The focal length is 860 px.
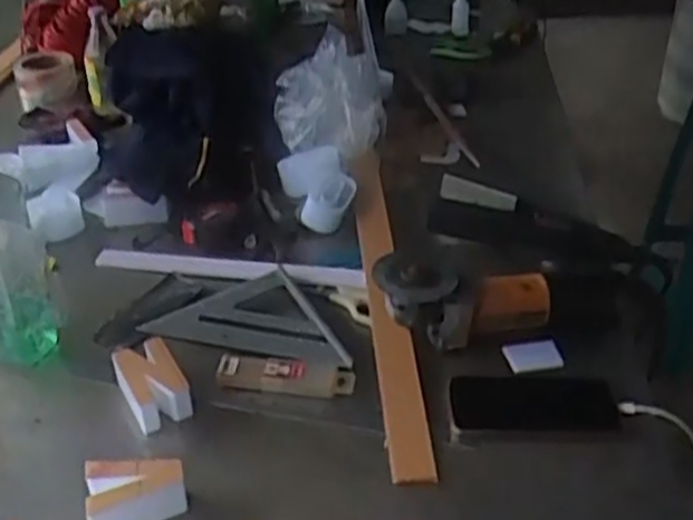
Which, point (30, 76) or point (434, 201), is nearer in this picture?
point (434, 201)

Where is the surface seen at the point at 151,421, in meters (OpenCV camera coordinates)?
(-0.193, 0.159, 0.840)

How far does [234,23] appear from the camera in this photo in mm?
1511

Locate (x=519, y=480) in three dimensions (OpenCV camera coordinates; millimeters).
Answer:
(157, 200, 786)

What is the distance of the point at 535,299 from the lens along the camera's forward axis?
0.912 metres

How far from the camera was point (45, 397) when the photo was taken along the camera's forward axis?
89.3 centimetres

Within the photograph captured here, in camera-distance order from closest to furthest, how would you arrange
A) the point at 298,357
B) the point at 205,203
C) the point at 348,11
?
the point at 298,357, the point at 205,203, the point at 348,11

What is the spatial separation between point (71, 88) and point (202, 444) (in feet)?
3.265

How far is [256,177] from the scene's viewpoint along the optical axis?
1.218m

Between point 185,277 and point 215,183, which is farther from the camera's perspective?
point 215,183

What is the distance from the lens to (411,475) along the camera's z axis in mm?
781

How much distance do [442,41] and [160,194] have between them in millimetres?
724

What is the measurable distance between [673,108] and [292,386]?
184.0cm

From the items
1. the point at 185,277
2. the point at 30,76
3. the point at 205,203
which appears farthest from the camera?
the point at 30,76

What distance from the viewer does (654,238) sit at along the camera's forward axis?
2158 millimetres

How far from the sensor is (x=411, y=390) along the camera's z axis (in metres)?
0.848

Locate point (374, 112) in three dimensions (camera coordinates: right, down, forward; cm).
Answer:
(4.1, -21.6, 125.5)

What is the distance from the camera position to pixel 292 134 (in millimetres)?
1226

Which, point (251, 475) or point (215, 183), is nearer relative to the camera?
point (251, 475)

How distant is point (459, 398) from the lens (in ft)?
2.782

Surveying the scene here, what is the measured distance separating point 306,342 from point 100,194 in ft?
1.480

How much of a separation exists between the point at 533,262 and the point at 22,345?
1.965ft

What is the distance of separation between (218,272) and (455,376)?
0.331m
